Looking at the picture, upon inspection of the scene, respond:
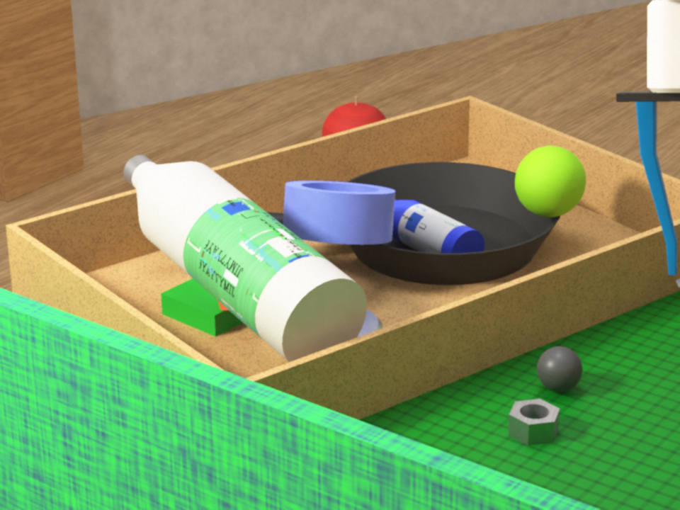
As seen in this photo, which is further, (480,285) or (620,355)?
(480,285)

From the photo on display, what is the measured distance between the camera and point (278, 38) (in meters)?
5.040

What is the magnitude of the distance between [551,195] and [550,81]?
11.417 feet

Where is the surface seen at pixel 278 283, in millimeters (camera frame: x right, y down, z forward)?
(-51, 24, 1366)

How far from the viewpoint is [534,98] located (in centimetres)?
491.5

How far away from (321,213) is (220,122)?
323.0 centimetres

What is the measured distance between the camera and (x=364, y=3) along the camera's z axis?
516.5 cm

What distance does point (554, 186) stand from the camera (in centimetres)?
163.0

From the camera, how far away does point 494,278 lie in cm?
164.0

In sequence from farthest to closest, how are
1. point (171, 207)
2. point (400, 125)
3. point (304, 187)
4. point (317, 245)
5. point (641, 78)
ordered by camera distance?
point (641, 78) > point (400, 125) > point (317, 245) > point (304, 187) > point (171, 207)

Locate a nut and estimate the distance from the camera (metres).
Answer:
(533, 421), 1.361 metres

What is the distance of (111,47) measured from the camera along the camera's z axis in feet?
15.568

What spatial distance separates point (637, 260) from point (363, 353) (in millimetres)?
331

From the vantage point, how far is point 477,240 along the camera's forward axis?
5.394 ft

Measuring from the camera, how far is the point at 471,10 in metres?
5.405

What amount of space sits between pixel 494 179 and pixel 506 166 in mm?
108

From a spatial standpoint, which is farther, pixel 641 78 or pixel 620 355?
pixel 641 78

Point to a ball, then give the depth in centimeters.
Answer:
[559, 369], 142.2 centimeters

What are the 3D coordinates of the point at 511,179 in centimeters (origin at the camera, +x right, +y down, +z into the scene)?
(18.6, -8.2, 177.6)
